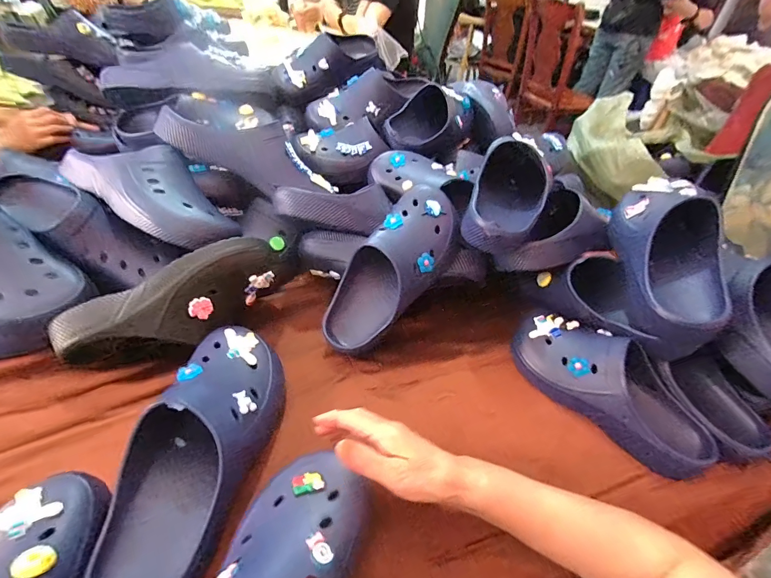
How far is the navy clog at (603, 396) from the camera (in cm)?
48.1
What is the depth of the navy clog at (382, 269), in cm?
49.9
